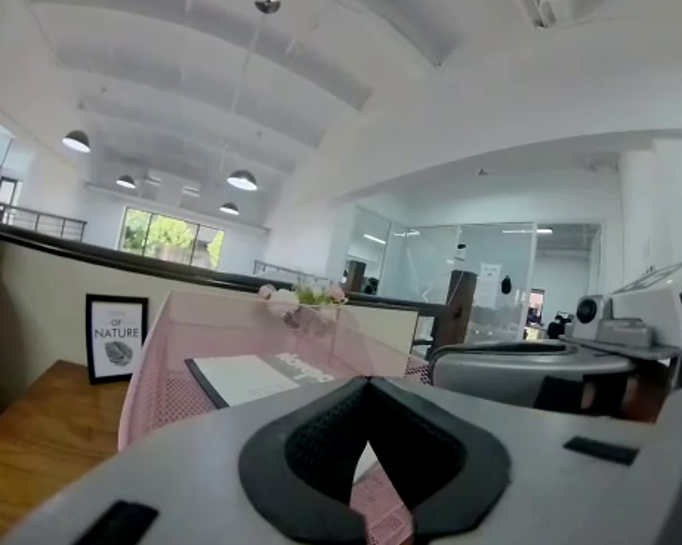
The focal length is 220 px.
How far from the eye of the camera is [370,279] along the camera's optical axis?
443.9cm

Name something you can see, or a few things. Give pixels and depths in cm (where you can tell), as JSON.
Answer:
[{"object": "organizer", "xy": [172, 363], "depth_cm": 28.6}, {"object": "notebook", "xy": [247, 375]}]

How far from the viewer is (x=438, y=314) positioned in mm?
1291

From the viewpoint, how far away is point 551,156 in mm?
1058

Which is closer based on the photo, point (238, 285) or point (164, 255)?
point (238, 285)

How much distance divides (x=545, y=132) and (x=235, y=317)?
1858mm

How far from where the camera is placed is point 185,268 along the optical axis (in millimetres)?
577

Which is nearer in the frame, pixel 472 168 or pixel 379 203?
pixel 472 168

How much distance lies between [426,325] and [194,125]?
538.2 cm

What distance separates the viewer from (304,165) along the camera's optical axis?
4633 millimetres

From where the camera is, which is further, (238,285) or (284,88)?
(284,88)

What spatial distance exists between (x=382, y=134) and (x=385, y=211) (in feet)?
5.94

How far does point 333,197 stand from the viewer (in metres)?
3.23

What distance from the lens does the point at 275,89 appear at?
2.89m

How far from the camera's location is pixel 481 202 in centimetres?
314.5

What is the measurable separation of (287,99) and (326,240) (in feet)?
8.01

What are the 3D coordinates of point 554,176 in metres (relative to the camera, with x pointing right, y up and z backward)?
(2.965, 1.358, -2.178)

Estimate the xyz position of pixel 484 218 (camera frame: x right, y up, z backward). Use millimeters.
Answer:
(2283, 871, -3086)
